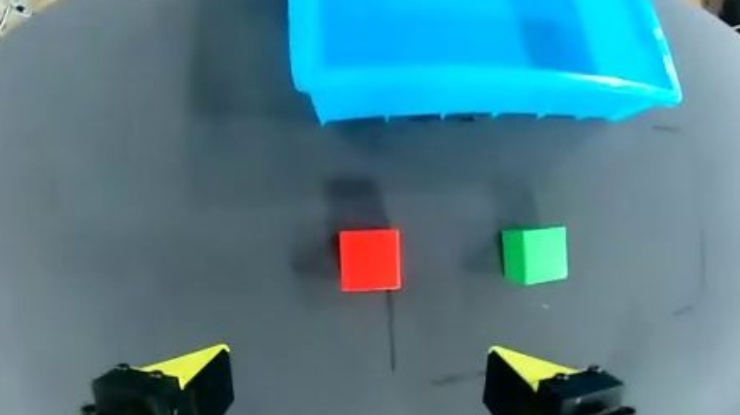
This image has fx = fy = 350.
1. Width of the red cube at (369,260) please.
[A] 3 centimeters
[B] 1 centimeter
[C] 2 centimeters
[A] 3 centimeters
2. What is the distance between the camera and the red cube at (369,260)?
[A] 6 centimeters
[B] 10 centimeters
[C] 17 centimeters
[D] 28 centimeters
[C] 17 centimeters
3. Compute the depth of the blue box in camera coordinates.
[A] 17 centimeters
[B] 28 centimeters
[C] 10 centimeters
[A] 17 centimeters
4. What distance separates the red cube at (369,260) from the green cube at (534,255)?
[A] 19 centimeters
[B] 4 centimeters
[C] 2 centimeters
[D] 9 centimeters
[D] 9 centimeters
